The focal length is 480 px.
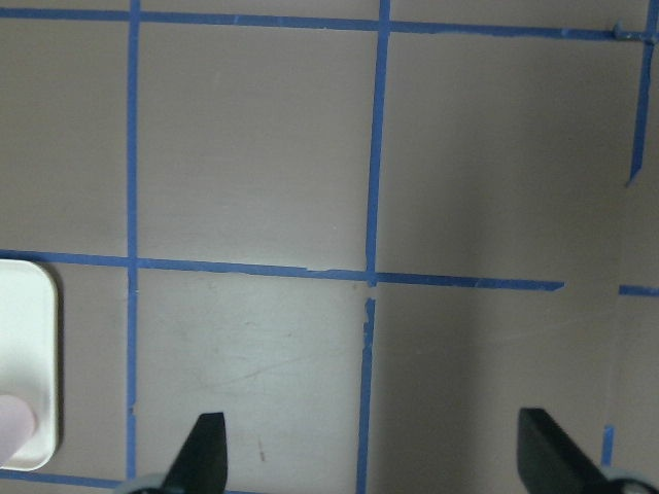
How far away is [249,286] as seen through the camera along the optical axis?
47.8 centimetres

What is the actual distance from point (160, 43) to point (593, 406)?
0.55 meters

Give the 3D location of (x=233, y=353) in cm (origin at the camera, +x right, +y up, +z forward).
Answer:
(-10.1, -10.6, 48.5)

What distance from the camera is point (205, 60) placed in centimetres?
46.2

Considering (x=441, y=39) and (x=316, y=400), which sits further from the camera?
(x=316, y=400)

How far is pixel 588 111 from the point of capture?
0.45 m

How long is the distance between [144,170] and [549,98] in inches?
15.61

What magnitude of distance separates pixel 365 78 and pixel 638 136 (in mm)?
264

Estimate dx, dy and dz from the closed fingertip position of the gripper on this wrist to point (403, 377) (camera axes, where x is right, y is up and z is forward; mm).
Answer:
(58, -71, 317)

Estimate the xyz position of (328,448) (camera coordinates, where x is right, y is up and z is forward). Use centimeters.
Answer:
(-0.3, -20.4, 48.8)

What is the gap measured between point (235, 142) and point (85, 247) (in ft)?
0.61

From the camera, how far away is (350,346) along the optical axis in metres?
0.48

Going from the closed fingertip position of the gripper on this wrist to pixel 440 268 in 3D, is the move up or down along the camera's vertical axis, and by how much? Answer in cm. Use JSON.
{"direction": "up", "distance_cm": 3.9}

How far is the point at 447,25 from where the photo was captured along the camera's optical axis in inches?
17.65

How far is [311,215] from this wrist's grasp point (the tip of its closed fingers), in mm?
324

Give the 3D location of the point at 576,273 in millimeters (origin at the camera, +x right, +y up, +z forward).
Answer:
(235, -24, 461)

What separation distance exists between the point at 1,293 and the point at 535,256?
0.54 meters

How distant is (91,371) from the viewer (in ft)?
1.62

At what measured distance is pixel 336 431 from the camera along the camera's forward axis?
0.49 meters

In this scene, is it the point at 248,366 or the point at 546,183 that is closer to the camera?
the point at 546,183

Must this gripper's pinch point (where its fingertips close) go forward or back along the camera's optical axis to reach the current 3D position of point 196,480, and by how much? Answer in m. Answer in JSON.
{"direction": "back", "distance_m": 0.045}

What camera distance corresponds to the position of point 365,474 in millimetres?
488

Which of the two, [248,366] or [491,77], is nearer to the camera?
[491,77]

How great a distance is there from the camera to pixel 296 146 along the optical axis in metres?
0.47

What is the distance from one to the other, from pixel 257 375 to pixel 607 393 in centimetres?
34.7
